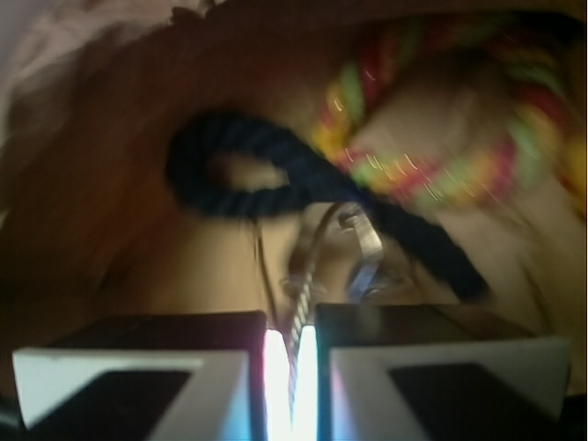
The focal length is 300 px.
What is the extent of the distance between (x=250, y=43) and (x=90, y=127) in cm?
6.5

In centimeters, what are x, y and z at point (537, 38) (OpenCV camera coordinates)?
(9.6, -7.0, 9.9)

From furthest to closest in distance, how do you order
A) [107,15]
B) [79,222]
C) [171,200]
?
[171,200] → [79,222] → [107,15]

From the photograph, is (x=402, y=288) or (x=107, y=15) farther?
(x=402, y=288)

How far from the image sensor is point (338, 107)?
13.3cm

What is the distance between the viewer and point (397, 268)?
131mm

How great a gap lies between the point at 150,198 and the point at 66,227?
4.0cm

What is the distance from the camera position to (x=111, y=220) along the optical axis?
141mm

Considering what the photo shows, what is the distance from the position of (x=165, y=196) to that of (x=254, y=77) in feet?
0.244

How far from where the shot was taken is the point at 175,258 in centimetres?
16.4

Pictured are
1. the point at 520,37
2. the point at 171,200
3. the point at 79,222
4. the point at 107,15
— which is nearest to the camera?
the point at 107,15

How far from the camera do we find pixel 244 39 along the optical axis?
0.354 ft

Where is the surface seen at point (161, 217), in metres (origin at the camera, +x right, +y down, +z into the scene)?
(-0.064, -0.004, 0.164)

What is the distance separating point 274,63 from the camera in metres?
0.122

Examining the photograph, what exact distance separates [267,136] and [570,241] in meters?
0.134

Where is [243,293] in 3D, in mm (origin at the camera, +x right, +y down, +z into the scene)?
(-18, 34, 151)

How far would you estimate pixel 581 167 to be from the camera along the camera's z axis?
0.320 feet

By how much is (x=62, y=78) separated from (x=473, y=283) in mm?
152

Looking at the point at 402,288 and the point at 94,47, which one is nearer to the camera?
the point at 94,47

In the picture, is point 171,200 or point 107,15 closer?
point 107,15

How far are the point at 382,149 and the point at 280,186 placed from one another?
1.99 inches

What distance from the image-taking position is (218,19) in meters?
0.092

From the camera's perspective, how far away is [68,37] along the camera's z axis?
0.067 meters
